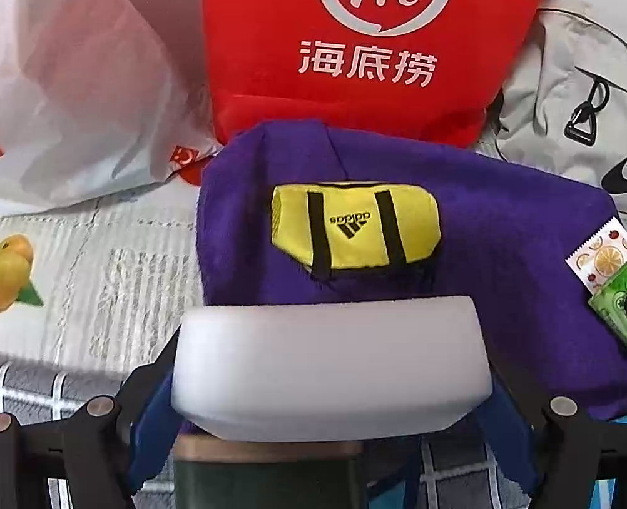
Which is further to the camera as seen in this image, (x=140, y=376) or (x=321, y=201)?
(x=321, y=201)

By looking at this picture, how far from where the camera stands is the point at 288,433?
9.7 cm

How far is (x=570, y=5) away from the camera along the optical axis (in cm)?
22.0

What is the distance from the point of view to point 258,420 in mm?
86

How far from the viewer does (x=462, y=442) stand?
199mm

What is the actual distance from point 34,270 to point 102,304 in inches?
2.63

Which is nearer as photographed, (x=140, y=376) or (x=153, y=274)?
(x=140, y=376)

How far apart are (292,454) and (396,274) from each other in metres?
0.140

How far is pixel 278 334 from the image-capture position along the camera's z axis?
9.4 centimetres

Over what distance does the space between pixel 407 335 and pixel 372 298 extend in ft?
0.501

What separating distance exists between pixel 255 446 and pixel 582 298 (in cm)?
27.5

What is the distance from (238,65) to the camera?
0.794ft

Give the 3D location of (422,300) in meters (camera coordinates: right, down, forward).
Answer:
(0.029, 0.013, 0.100)

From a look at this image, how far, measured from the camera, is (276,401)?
8.5cm

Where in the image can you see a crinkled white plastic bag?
[12, 55]

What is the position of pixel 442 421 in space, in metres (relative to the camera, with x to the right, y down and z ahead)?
(0.036, 0.048, 0.097)

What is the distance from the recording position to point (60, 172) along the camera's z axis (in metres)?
0.206

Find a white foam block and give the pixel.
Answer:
(331, 362)

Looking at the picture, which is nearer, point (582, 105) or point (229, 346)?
point (229, 346)
